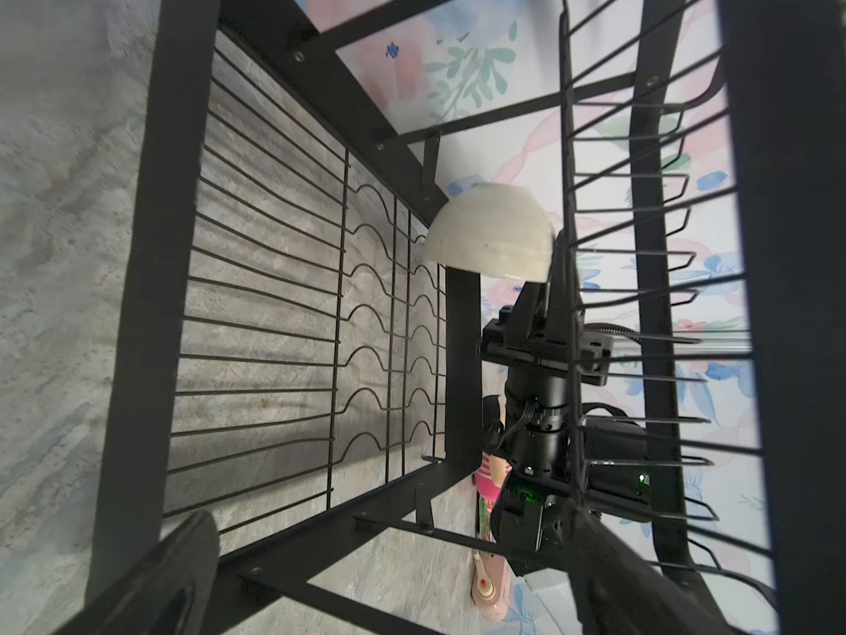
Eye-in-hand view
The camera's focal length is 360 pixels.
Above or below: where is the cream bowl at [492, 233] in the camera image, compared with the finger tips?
above
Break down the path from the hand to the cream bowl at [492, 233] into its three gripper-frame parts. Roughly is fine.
right: 7 cm, up: 2 cm, forward: 21 cm
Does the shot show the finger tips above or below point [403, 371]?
below
